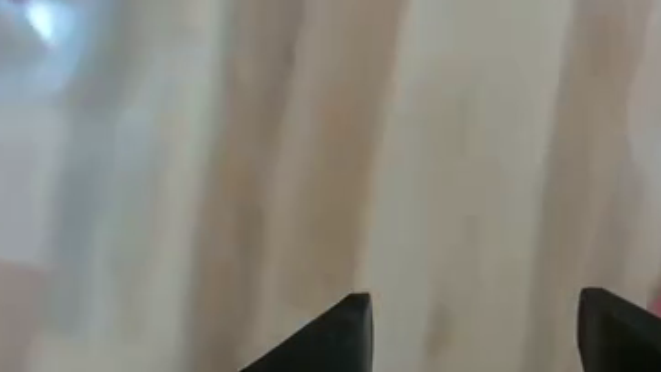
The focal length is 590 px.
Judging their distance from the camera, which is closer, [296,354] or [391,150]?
[296,354]

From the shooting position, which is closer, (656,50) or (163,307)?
(163,307)

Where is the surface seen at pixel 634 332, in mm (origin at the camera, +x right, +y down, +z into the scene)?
(43, 21, 77)

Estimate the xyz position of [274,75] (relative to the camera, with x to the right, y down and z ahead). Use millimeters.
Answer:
(-24, -50, 277)

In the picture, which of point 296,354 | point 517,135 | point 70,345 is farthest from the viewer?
point 517,135

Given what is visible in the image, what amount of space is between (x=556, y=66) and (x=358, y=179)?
0.12 m

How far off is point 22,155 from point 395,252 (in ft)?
0.54

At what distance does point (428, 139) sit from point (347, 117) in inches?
1.62

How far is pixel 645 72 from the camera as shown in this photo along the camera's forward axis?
307 millimetres

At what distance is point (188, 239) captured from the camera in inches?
10.82

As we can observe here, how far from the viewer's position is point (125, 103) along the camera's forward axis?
267 mm

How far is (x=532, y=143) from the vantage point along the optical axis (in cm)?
29.9

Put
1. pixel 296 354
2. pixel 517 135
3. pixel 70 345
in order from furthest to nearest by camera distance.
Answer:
pixel 517 135, pixel 70 345, pixel 296 354

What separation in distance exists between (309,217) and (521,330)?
0.426 feet

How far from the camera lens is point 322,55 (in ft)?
0.92

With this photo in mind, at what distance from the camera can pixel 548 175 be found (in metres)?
0.30

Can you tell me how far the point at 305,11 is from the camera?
0.28m

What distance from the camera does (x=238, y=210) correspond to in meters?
0.28

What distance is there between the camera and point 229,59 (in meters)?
0.27

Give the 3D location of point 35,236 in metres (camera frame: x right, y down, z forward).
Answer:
(-0.121, 0.021, 0.265)

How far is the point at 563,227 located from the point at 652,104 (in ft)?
0.28

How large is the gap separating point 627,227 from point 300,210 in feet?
0.60

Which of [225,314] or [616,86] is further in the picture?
[616,86]
